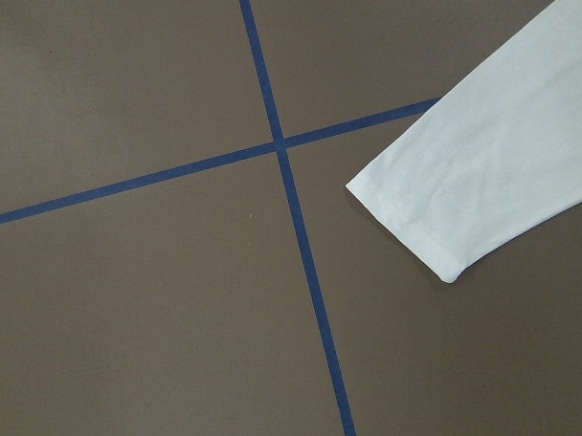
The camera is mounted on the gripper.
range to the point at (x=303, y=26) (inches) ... 17.0
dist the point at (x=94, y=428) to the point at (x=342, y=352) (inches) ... 9.7
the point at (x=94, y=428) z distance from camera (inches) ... 16.6
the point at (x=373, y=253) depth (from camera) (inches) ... 16.0
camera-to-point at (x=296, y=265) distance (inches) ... 16.3
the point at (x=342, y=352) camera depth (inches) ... 15.9
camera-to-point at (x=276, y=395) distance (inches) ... 16.0
